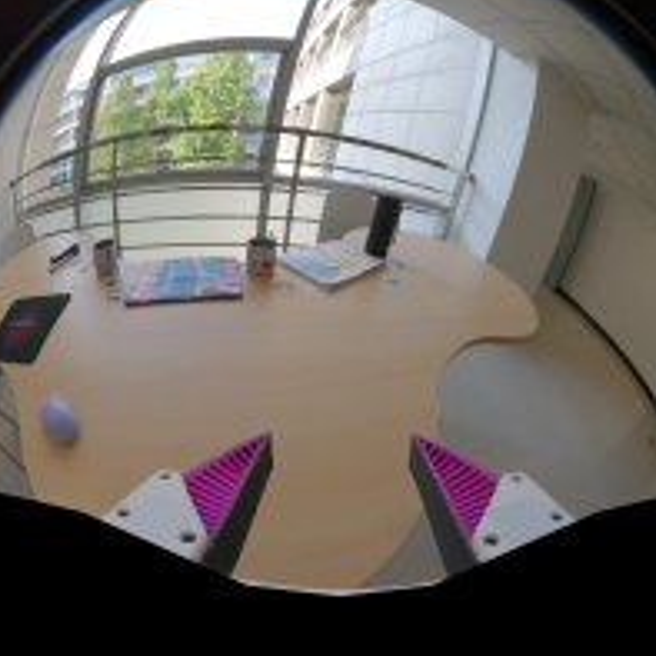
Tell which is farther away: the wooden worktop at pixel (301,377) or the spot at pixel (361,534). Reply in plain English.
The wooden worktop at pixel (301,377) is the more distant one.

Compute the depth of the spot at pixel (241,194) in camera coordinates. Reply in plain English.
179.7 centimeters.

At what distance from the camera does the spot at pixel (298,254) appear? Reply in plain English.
Around 81.9 centimeters.

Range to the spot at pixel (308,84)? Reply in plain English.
Roughly 142.2 centimeters from the viewpoint.

